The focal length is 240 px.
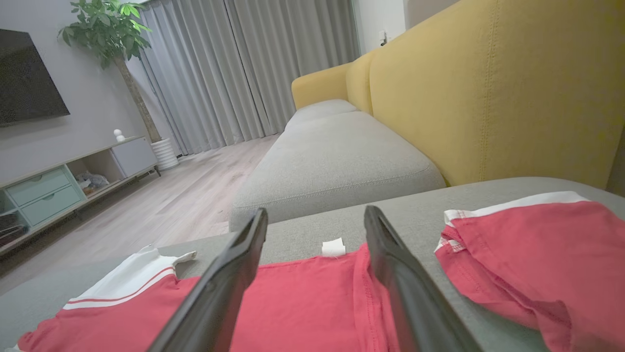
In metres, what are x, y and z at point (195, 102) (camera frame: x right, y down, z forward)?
(-1.729, -1.372, 3.518)

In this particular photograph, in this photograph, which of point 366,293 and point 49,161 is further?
point 49,161

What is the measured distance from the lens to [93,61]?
2543 millimetres

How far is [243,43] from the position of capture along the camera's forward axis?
3.189 metres

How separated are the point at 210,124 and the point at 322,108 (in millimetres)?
2346

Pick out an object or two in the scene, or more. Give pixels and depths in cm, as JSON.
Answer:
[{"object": "pale grey seat", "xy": [332, 156], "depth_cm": 69.7}]

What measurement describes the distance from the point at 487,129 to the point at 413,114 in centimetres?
32.3

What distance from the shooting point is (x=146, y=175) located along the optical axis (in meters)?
3.040

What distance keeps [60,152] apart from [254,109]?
221.7 centimetres

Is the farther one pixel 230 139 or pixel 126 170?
pixel 230 139

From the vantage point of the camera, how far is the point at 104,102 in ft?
8.562

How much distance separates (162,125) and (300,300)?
4103 millimetres

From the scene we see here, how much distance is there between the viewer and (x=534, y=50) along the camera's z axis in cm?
37.6

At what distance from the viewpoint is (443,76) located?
53.6 cm

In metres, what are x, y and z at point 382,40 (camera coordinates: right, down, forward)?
(0.583, -1.293, 1.986)

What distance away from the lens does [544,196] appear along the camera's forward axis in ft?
0.778

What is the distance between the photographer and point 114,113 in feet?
8.944

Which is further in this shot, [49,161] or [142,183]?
[142,183]
